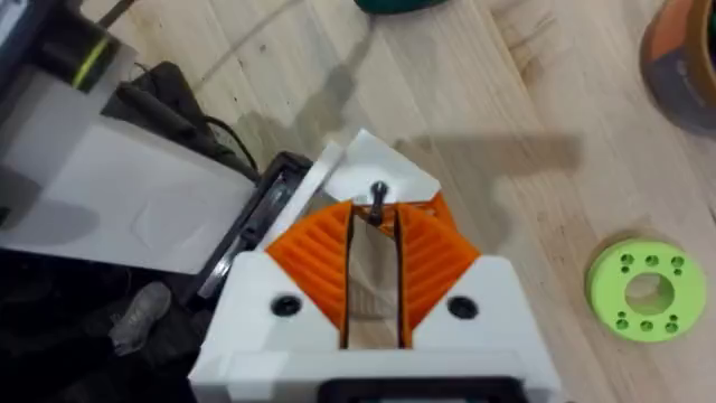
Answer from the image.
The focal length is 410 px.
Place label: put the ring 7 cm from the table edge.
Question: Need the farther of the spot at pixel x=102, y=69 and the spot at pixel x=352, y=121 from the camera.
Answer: spot at pixel x=352, y=121

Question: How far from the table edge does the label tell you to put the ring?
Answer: 7 cm

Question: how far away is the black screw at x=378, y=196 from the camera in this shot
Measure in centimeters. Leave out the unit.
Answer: 21.9

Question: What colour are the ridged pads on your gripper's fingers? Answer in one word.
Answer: Orange

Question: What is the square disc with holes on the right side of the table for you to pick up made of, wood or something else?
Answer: It's round, not square; it looks like plastic.

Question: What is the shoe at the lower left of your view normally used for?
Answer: Wearing on a foot

